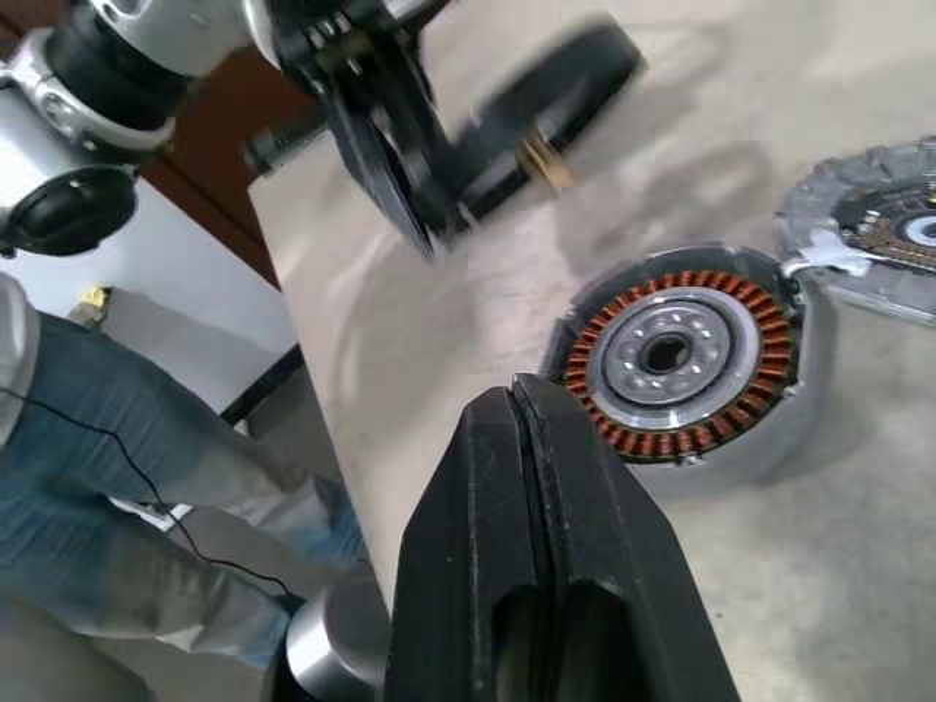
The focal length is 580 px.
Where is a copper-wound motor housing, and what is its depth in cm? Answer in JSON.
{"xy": [693, 354], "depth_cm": 18.8}
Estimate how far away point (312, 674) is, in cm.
33.0
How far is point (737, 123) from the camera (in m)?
0.264
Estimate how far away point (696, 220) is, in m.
0.246
